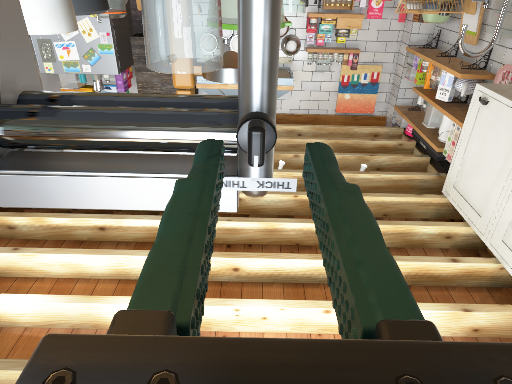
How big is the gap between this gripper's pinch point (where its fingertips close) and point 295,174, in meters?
2.814

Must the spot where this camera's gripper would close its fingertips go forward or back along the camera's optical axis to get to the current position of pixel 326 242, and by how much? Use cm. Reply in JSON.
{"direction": "back", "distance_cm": 5.5}

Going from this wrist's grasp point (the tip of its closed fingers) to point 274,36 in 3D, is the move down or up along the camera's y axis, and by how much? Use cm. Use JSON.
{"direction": "up", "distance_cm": 6.2}

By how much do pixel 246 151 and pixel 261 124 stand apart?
2.2cm

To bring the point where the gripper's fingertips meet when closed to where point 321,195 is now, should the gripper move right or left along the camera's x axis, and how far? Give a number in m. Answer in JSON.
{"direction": "right", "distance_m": 0.019}

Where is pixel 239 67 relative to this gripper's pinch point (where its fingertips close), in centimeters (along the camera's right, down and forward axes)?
(-1.2, -5.0, 2.8)

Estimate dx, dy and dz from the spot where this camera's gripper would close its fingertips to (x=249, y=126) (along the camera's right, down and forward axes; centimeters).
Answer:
(-0.7, -1.7, 1.5)

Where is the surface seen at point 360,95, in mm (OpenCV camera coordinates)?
(1157, -1068, 4093)

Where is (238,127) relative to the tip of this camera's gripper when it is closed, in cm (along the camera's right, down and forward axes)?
(-1.3, -1.8, 2.7)

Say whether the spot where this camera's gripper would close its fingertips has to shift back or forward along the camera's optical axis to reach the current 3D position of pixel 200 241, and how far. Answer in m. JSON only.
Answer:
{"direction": "back", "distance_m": 0.067}

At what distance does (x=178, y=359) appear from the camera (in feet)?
0.191

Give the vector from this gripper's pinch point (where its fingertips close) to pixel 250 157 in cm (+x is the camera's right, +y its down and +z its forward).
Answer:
(-0.7, -0.2, 1.9)

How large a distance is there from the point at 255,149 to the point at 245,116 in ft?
0.081

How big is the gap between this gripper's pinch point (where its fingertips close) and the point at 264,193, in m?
0.066

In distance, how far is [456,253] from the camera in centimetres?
240.8

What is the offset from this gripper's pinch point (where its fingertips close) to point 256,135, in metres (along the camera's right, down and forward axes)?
(-0.003, -0.012, 0.012)

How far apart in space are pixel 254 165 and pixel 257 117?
26 millimetres

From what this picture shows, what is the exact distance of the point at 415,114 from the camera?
3.638 metres

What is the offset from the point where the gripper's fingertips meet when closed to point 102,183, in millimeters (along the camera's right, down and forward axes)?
(-100, 10, 64)

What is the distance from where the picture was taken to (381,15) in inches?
138.39
